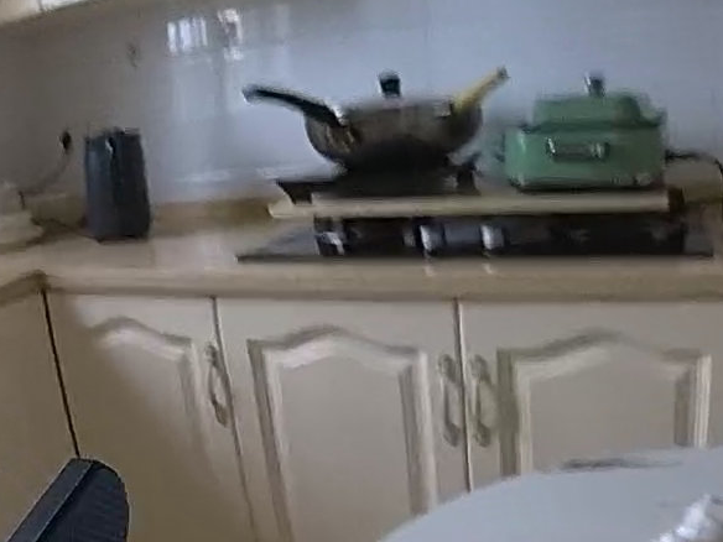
> Is there more horizontal room between the green cooker and the right edge of the photo than between it and the left edge?
A) no B) yes
A
> Someone sharing the camera's viewpoint is told to glance toward the green cooker. With 12 o'clock straight ahead, should they glance nearer 3 o'clock or 9 o'clock?
A) 9 o'clock B) 3 o'clock
B
